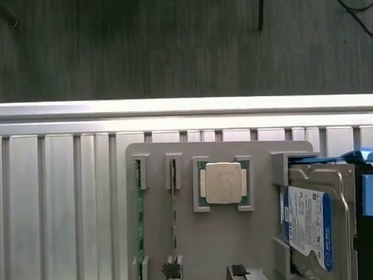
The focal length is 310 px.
Prompt: Next, the distance between the grey holder near (213, 238) and the surface at (269, 32). In millimetres, please.
Response: Straight line: 1103mm.

Prompt: Which is the more distant of the grey holder near (213, 238) and the surface at (62, 76)?
Response: Farther: the surface at (62, 76)

Prompt: What's the distance to the surface at (165, 248) from the camera position (millimetres)?
Response: The camera is 334mm from the surface at (165, 248).

Prompt: Please give distance of the surface at (165, 248) from the surface at (62, 76). In millimetres, please.
Response: Roughly 1051mm in a straight line.

Prompt: does the surface at (323, 125) exceed 200mm in distance from the camera
(Y/N)
Response: Y

Prompt: closer one? the surface at (269, 32) / the surface at (228, 170)
Response: That's the surface at (228, 170).

Prompt: From the surface at (165, 159), how far is the surface at (323, 125) (millimetres)?
Response: Estimated: 186mm.

